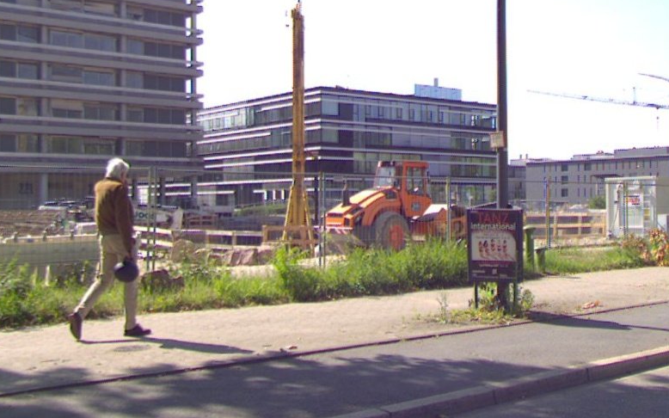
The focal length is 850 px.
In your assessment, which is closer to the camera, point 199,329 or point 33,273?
point 199,329

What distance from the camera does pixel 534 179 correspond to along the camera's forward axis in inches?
777

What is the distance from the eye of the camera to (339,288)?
13.4 metres

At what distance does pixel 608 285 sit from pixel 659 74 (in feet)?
34.8

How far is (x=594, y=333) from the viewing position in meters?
9.45

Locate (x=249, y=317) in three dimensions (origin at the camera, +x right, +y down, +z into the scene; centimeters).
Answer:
(-103, 128, 1054)

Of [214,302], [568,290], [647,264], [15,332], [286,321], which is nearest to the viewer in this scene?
[15,332]

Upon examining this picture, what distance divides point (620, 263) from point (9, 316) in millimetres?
12767

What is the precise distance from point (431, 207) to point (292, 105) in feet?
127

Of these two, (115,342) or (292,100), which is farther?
(292,100)

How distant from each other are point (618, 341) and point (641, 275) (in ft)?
24.9

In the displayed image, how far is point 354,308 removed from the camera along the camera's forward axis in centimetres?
1147

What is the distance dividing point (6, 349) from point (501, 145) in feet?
20.8

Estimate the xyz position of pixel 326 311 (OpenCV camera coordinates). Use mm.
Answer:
(-87, 1276, 11056)

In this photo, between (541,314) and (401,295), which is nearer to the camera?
(541,314)

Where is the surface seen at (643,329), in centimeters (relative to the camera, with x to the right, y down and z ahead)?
(359, 134, 973)

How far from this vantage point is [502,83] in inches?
435

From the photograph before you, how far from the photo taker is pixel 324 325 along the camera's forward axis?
10.0 meters

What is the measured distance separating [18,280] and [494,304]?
6.21 m

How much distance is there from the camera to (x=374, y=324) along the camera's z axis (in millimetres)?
10008

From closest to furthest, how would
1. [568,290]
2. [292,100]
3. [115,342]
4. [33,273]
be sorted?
[115,342], [33,273], [568,290], [292,100]

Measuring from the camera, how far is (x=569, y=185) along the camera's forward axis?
2056 cm

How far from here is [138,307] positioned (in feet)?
30.6
